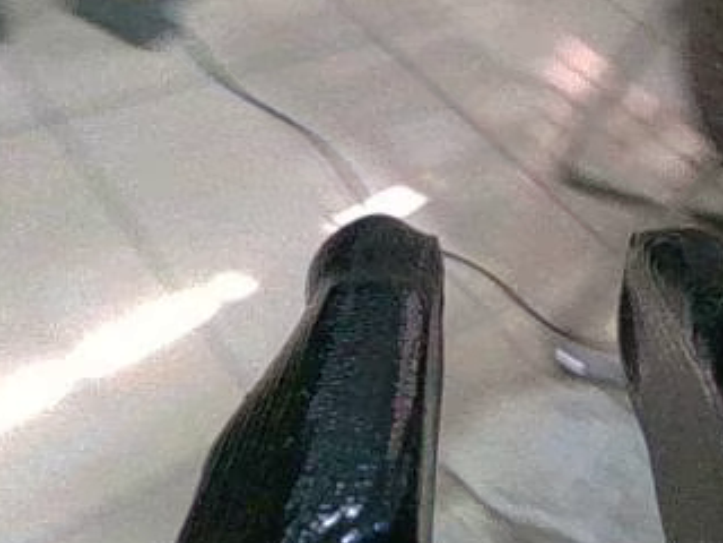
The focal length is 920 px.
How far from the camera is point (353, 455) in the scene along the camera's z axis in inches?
2.45

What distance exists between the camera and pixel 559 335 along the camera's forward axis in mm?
1125

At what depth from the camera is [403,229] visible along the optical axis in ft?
0.301

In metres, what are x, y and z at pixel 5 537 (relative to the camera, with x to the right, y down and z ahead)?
(-0.312, 0.233, 0.870)

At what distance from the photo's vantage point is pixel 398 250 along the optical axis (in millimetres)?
86

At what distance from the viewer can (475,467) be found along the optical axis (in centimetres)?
95.8

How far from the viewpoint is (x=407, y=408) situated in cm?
6.6

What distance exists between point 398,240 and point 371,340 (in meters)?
0.019

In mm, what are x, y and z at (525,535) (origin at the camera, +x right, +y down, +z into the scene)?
(163, 258, 909)

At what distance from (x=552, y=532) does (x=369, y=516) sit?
901 millimetres

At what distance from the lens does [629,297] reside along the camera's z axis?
0.104m

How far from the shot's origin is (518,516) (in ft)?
3.013

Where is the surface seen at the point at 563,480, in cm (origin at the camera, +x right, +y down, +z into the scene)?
(21.0, 21.6, 94.6)

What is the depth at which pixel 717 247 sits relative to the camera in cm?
8.6
